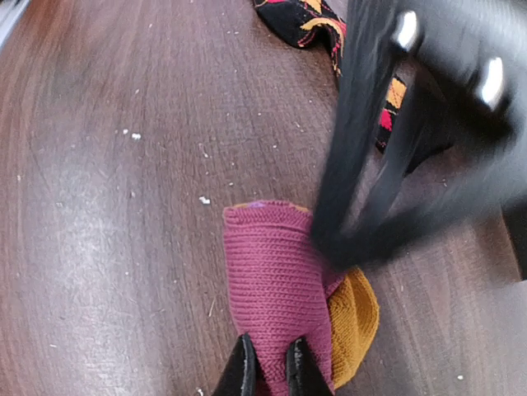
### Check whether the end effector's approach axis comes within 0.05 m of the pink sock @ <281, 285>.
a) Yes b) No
a)

